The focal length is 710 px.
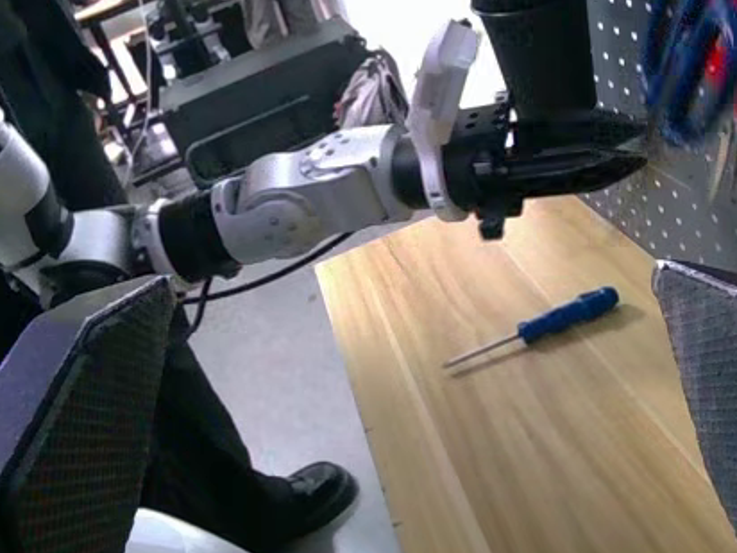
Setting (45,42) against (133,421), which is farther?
(45,42)

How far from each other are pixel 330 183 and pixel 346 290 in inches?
12.11

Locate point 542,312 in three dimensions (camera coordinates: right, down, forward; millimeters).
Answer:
(145, 29, 593)

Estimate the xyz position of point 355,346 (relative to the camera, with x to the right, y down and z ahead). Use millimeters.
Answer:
(-12, 63, 643)

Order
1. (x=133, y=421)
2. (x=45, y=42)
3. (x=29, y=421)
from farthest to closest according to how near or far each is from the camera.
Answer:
(x=45, y=42) > (x=133, y=421) > (x=29, y=421)

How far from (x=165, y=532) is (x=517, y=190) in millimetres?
342

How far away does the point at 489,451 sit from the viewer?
19.24 inches

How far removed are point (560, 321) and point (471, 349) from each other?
0.074m

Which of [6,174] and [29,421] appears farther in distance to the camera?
[6,174]

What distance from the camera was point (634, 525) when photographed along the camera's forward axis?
1.342 ft

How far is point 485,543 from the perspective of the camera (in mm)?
432

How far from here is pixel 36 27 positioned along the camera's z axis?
2.868 ft

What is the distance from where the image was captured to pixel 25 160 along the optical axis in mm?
412

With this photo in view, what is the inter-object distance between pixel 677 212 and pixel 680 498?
0.224 meters

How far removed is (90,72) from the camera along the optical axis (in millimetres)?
886

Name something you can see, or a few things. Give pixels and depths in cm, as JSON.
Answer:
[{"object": "blue-handled screwdriver", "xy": [560, 317], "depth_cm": 56.5}]

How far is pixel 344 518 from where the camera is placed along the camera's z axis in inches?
51.56

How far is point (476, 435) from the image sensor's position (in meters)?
0.505
